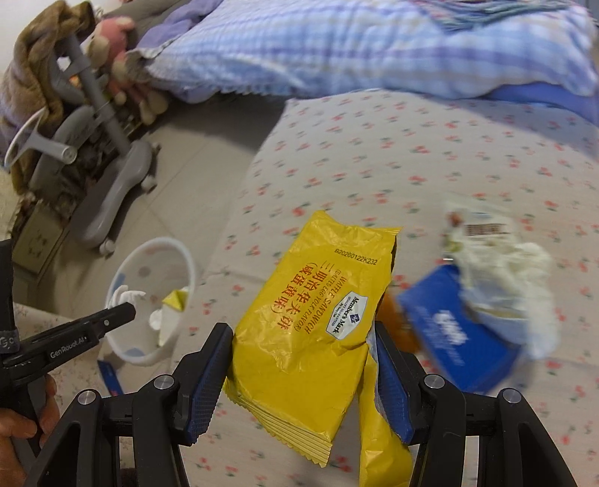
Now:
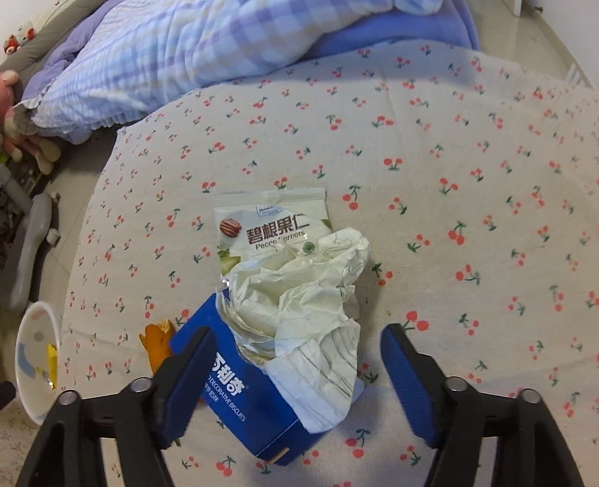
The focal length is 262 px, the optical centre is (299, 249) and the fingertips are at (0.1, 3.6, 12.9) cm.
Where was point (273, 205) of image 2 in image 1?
[481, 212]
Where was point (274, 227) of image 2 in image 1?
[486, 228]
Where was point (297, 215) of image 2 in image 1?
[500, 224]
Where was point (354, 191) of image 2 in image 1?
[529, 218]
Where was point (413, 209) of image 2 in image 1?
[562, 241]
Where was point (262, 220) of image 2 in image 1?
[477, 221]
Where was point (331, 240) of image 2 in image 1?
[524, 247]
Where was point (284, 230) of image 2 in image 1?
[492, 232]
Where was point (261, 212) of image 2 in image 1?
[476, 214]
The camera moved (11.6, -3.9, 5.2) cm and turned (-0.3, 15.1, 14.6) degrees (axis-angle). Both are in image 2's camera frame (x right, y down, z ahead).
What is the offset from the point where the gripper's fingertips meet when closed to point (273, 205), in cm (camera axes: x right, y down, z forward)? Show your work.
In image 1: (481, 212)
Lens distortion: too large to triangulate
Estimated depth ≈ 18.0 cm
Right of the camera = (x − centre x) × depth / focal length = (273 − 299) × 18.0 / 262 = -1.8 cm
Down from the camera = (y − centre y) × depth / focal length = (205 − 249) × 18.0 / 262 = -3.0 cm
Offset = (right, down, depth) − fingertips = (-1.8, -3.0, 18.0) − (0.1, 3.6, 12.9) = (-1.9, -6.6, 5.1) cm
Between the fingers? no
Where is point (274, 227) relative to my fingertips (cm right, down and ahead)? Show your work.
In image 1: (486, 228)
Lens distortion: too large to triangulate
Estimated depth ≈ 16.6 cm
Right of the camera = (x − centre x) × depth / focal length = (274 − 299) × 16.6 / 262 = -1.6 cm
Down from the camera = (y − centre y) × depth / focal length = (227 − 249) × 16.6 / 262 = -1.4 cm
Offset = (right, down, depth) − fingertips = (-1.6, -1.4, 16.6) − (0.1, 3.6, 12.9) = (-1.7, -5.0, 3.7) cm
Between the fingers? no
